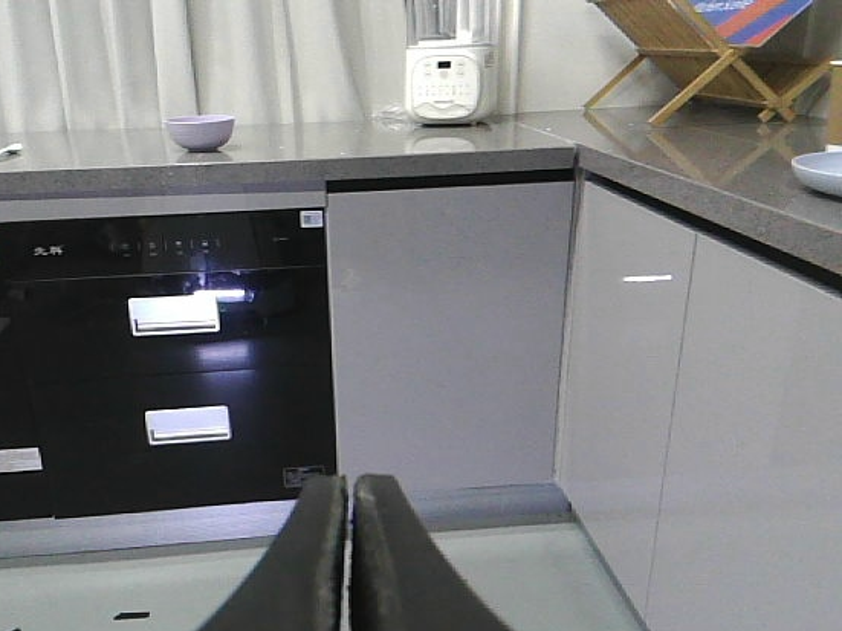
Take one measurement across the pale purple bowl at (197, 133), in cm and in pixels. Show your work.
True size ≈ 11.5 cm
Opposite edges: (168, 133), (231, 133)
Apparent size = 231 − 168 = 63 px
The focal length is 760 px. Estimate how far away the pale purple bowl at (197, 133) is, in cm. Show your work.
Depth = focal length × true size ÷ apparent size = 760 × 11.5 ÷ 63 = 138.7 cm
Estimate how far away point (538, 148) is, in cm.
135.0
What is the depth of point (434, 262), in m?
1.433
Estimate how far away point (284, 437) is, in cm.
156.5
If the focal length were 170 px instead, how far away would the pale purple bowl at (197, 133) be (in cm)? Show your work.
Depth = focal length × true size ÷ apparent size = 170 × 11.5 ÷ 63 = 31.0 cm
